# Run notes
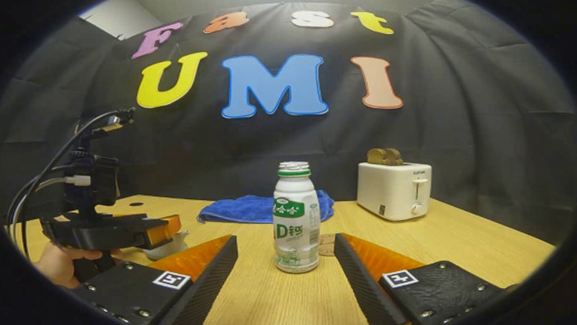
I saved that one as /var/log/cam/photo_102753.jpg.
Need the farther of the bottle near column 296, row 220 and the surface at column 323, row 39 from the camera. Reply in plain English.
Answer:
As for the bottle near column 296, row 220 and the surface at column 323, row 39, the farther away is the surface at column 323, row 39.
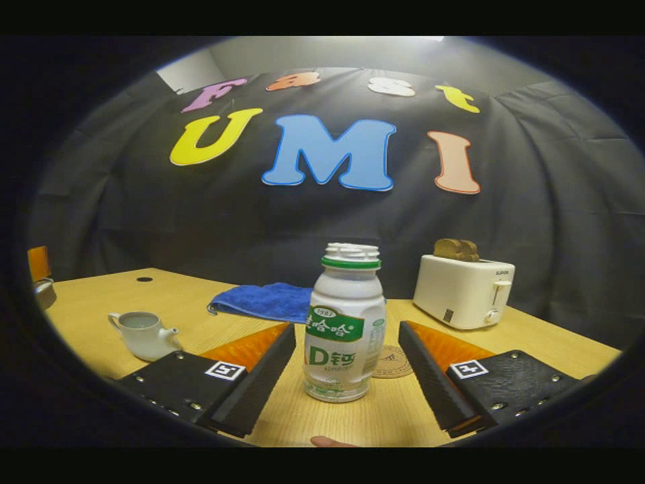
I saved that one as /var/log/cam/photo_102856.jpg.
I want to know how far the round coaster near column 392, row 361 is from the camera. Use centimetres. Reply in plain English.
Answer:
From where the picture was taken, the round coaster near column 392, row 361 is about 21.8 centimetres away.
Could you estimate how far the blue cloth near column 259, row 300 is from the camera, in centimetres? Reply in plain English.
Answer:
In camera coordinates, the blue cloth near column 259, row 300 has a depth of 36.3 centimetres.
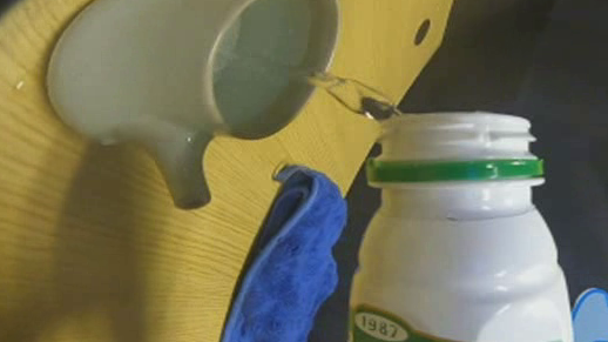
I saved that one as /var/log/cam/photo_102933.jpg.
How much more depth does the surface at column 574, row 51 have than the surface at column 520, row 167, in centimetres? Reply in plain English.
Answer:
The offset in depth of the surface at column 574, row 51 relative to the surface at column 520, row 167 is 35.1 centimetres.
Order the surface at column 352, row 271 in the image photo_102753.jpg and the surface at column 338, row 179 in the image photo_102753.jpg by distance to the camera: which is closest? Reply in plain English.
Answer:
Comparing the surface at column 352, row 271 in the image photo_102753.jpg with the surface at column 338, row 179 in the image photo_102753.jpg, the nearer to the camera is the surface at column 352, row 271 in the image photo_102753.jpg.
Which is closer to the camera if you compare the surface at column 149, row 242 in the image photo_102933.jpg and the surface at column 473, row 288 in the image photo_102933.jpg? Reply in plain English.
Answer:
Looking at the surface at column 149, row 242 in the image photo_102933.jpg and the surface at column 473, row 288 in the image photo_102933.jpg, the camera sits closer to the surface at column 473, row 288 in the image photo_102933.jpg.
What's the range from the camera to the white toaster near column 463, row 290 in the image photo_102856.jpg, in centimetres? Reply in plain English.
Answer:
The white toaster near column 463, row 290 in the image photo_102856.jpg is at a depth of 30.8 centimetres.
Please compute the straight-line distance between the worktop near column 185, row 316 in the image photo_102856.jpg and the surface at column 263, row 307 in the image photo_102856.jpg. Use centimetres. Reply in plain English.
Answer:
A straight line from the worktop near column 185, row 316 in the image photo_102856.jpg to the surface at column 263, row 307 in the image photo_102856.jpg would be 15.7 centimetres long.
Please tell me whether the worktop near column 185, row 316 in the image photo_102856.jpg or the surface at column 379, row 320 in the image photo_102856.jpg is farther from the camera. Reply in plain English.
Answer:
As for the worktop near column 185, row 316 in the image photo_102856.jpg and the surface at column 379, row 320 in the image photo_102856.jpg, the farther away is the worktop near column 185, row 316 in the image photo_102856.jpg.
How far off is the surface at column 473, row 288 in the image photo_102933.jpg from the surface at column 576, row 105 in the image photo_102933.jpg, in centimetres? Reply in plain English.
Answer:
The segment joining the surface at column 576, row 105 in the image photo_102933.jpg and the surface at column 473, row 288 in the image photo_102933.jpg has a length of 52.4 centimetres.
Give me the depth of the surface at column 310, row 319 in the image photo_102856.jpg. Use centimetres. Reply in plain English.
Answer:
The z-distance from the camera to the surface at column 310, row 319 in the image photo_102856.jpg is 14.5 centimetres.
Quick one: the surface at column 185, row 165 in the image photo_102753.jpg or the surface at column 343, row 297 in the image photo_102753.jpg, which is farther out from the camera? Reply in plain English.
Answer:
Out of the surface at column 343, row 297 in the image photo_102753.jpg and the surface at column 185, row 165 in the image photo_102753.jpg, the one further from the camera is the surface at column 185, row 165 in the image photo_102753.jpg.
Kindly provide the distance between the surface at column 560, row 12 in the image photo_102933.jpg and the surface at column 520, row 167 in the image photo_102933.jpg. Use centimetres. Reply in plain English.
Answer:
The real-world distance between the surface at column 560, row 12 in the image photo_102933.jpg and the surface at column 520, row 167 in the image photo_102933.jpg is approximately 60.1 centimetres.
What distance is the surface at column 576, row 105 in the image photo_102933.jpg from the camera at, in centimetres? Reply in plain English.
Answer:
The distance from the camera to the surface at column 576, row 105 in the image photo_102933.jpg is 41.2 centimetres.
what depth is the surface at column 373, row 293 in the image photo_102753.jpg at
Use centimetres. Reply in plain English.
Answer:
From the look of it, the surface at column 373, row 293 in the image photo_102753.jpg is 6.1 centimetres from the camera.
